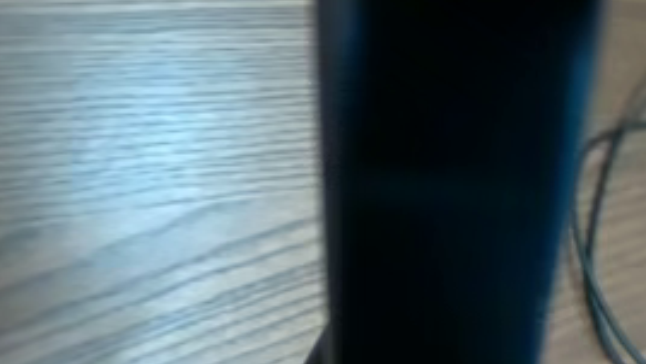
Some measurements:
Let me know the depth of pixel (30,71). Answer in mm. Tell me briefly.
It's roughly 344 mm from the lens.
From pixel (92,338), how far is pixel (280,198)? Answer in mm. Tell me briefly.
Roughly 102 mm in a straight line.
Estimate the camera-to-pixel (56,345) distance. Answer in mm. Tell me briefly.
It's roughly 344 mm from the lens.
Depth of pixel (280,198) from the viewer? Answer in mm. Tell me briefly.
The depth is 384 mm.
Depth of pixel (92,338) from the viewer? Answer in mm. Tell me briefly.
It's 350 mm away.
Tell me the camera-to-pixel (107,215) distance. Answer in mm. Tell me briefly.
354 mm.
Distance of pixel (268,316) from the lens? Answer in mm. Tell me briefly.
About 379 mm.
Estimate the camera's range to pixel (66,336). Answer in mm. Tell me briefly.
It's roughly 346 mm from the lens.
